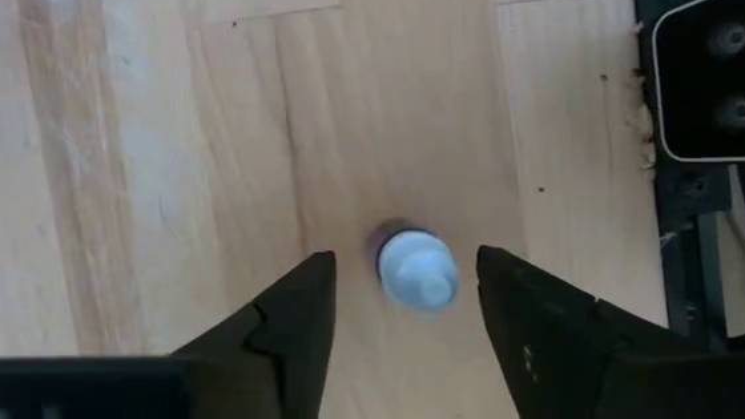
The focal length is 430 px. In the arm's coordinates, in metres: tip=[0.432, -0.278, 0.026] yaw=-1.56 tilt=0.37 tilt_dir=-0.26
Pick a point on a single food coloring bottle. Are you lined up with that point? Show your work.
Single food coloring bottle: at (414, 268)
Going straight down, the gripper lands at: (403, 259)
Error right in the picture: about -0.001 m
Error up in the picture: about 0.001 m
Picture right, in the arm's axes = (cos(yaw), sin(yaw)) = (cos(-1.56), sin(-1.56)) = (0.011, -1.000)
Picture up, in the arm's axes = (-sin(yaw), cos(yaw)) = (1.000, 0.011)
Move = error right * picture right + error up * picture up = -0.001 * (0.011, -1.000) + 0.001 * (1.000, 0.011) = (0.001, 0.001) m
New position = tip + move = (0.432, -0.278) + (0.001, 0.001) = (0.433, -0.277) m
Length of the move = sqrt(0.001^2 + 0.001^2) = 0.001 m
Lined up (within 0.02 m)? 0.001 < 0.02, so yes
